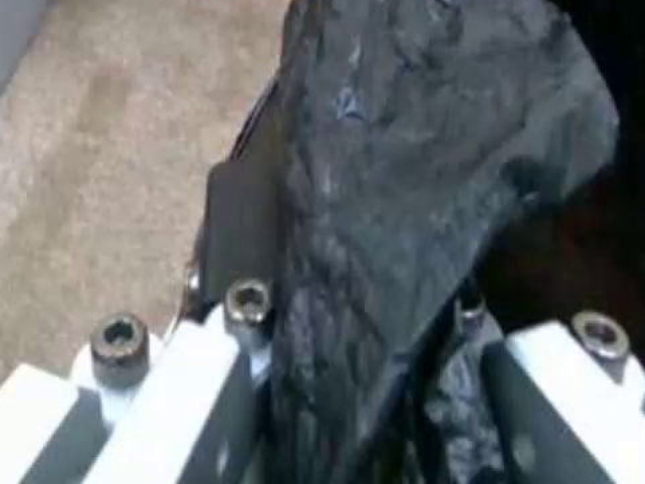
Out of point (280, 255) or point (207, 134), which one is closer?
point (280, 255)

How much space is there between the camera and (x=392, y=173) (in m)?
0.104

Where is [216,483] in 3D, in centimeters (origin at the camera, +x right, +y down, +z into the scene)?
(-1.5, 2.5, 9.2)

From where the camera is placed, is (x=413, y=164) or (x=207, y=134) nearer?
(x=413, y=164)

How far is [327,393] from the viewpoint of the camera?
9.5cm

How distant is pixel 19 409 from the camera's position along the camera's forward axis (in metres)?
0.084

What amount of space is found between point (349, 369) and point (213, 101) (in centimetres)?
64.2

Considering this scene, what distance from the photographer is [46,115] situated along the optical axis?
647 mm

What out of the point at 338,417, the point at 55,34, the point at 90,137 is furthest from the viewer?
the point at 55,34

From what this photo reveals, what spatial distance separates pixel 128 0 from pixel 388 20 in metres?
0.743

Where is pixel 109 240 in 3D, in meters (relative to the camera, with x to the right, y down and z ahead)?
(-0.193, -0.001, 0.581)

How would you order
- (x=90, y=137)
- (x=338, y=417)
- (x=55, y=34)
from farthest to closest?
1. (x=55, y=34)
2. (x=90, y=137)
3. (x=338, y=417)

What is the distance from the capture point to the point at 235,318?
106 millimetres

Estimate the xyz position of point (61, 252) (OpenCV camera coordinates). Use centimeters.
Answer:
(-23.1, 0.7, 56.2)

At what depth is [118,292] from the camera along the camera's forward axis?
55.2 cm

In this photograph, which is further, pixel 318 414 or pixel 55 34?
pixel 55 34

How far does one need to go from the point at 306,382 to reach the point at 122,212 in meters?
0.538

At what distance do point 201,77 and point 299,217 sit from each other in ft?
2.146

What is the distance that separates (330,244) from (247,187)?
32 millimetres

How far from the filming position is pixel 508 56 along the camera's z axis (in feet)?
0.366

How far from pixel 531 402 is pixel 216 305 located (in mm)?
50

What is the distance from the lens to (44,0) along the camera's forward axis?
0.722 m

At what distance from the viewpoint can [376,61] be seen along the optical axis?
0.362 ft
